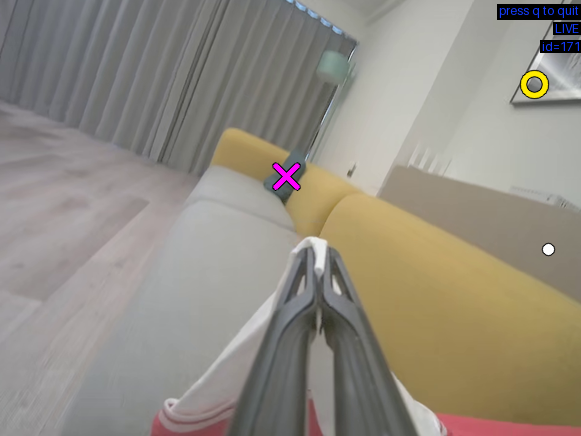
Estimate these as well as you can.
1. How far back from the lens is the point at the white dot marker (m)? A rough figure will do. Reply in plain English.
I'd estimate 0.8 meters.
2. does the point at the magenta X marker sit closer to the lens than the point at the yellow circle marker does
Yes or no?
no
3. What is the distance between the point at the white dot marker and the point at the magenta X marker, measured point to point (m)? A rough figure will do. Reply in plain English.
About 1.7 meters.
